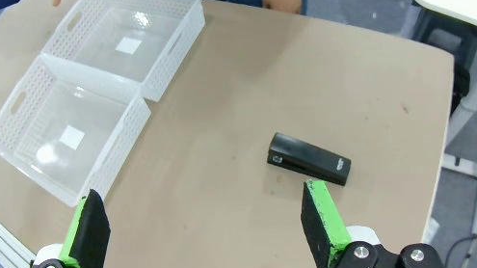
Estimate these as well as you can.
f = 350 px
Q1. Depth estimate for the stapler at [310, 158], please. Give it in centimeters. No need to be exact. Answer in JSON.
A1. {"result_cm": 45}

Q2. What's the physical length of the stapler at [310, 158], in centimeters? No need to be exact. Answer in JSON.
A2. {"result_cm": 11}

